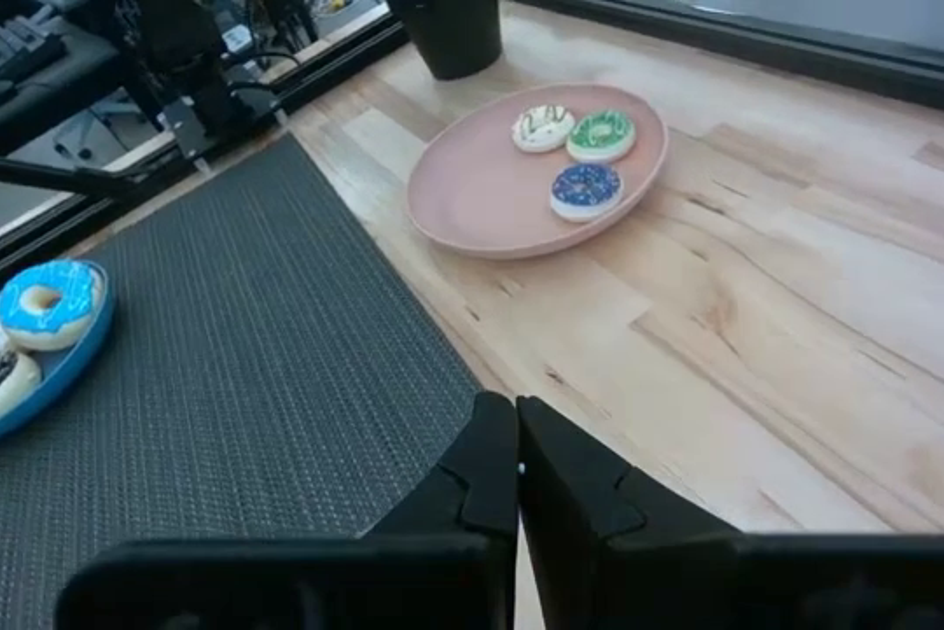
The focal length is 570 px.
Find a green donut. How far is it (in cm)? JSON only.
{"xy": [603, 128], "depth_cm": 41.8}
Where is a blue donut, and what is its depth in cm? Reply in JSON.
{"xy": [63, 277], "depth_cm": 48.7}
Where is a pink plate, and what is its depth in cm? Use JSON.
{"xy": [479, 186], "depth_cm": 44.7}
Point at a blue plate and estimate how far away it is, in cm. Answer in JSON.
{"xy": [63, 364], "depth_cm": 43.5}
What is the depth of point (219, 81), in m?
0.634
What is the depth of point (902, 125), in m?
0.354
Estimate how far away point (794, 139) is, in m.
0.377
